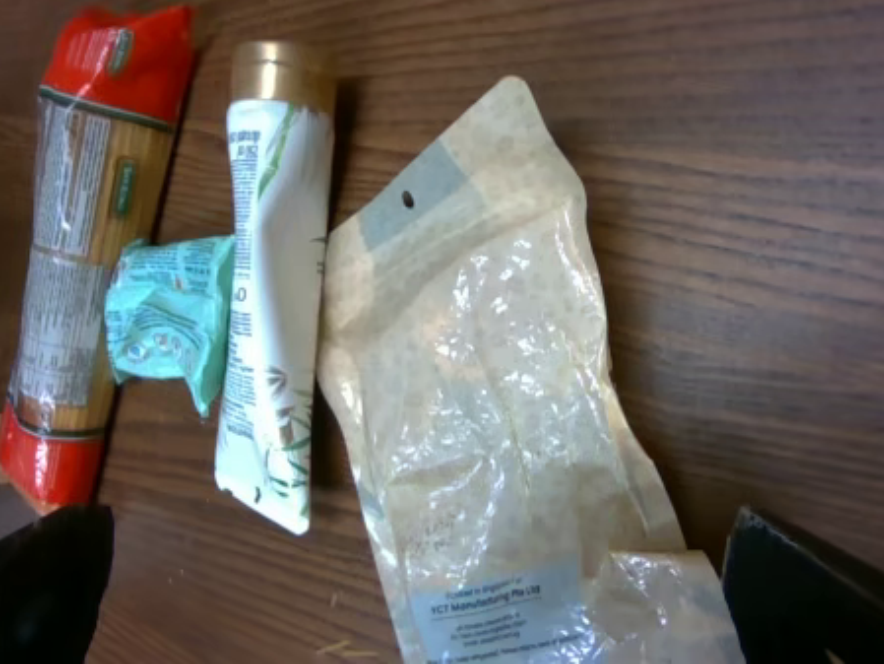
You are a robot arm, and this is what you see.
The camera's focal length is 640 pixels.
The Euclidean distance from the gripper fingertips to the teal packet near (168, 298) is 25.8 cm.
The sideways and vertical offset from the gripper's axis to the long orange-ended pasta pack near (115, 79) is 15.8 cm left and 4.1 cm up.
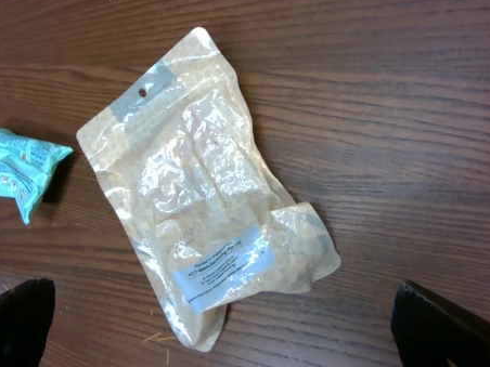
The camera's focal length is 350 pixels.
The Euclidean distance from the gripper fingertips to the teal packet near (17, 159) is 33.6 cm.
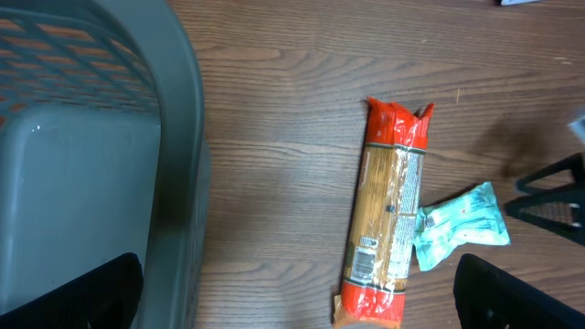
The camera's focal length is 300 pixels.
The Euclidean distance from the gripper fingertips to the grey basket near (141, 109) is 31.7 cm.
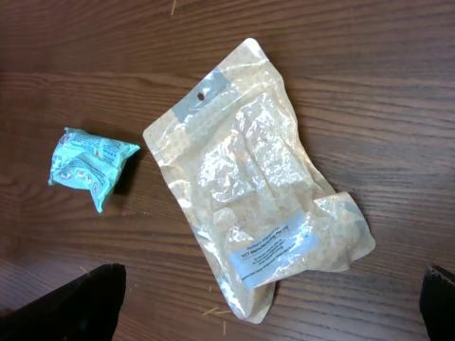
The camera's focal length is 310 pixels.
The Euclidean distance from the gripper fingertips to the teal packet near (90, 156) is 33.8 cm.
